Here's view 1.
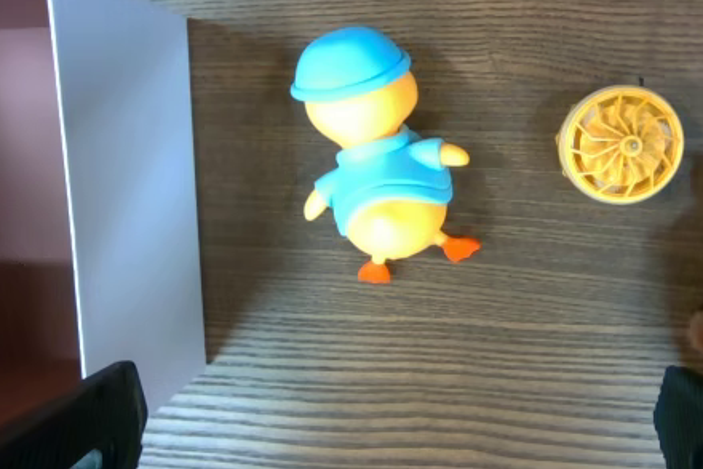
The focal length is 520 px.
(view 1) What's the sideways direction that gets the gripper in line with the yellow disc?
right
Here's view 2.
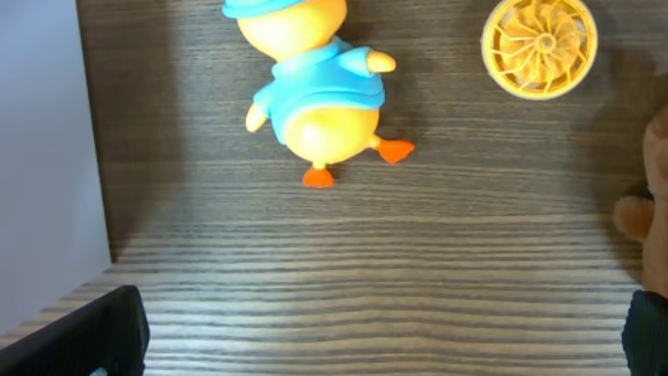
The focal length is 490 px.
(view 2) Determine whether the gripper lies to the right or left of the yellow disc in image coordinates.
left
